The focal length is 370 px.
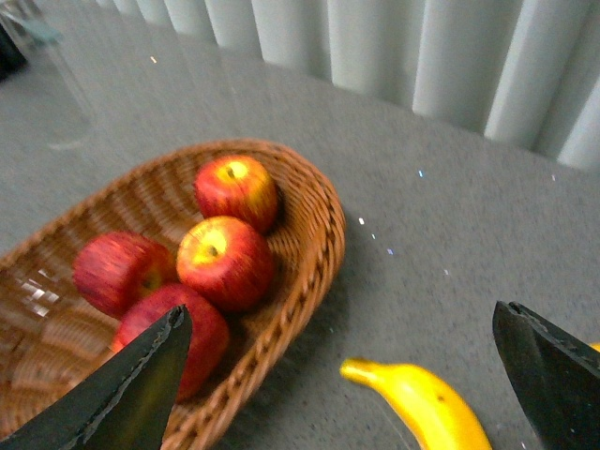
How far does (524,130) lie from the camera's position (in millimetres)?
414

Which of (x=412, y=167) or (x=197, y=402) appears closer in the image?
(x=197, y=402)

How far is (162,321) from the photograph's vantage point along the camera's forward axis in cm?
9.1

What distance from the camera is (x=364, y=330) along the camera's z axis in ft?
0.959

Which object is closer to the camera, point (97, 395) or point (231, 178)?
point (97, 395)

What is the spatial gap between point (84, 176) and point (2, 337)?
257mm

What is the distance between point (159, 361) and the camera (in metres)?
0.082

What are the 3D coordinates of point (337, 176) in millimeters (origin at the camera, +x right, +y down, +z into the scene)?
(42, -59, 420)

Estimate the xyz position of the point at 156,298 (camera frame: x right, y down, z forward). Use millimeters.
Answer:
(-92, 44, 237)

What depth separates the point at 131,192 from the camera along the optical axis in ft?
1.158

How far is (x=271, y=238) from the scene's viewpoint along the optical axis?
0.345 metres

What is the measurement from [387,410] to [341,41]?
45.0cm

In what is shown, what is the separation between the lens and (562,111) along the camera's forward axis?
39.0 centimetres

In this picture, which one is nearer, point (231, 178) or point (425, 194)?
point (231, 178)

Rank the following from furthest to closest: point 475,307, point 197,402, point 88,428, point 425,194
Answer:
point 425,194, point 475,307, point 197,402, point 88,428

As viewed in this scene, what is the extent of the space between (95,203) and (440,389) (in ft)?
1.041

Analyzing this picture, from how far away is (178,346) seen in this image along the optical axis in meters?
0.091

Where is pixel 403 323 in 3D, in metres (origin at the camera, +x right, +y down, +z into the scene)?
(0.080, 0.074, 0.292)

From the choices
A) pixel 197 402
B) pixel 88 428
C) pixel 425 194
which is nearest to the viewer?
pixel 88 428

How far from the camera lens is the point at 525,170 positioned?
391 mm

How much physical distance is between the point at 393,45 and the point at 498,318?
0.469 metres

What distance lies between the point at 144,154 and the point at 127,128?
0.089m

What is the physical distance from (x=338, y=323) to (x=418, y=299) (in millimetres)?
68
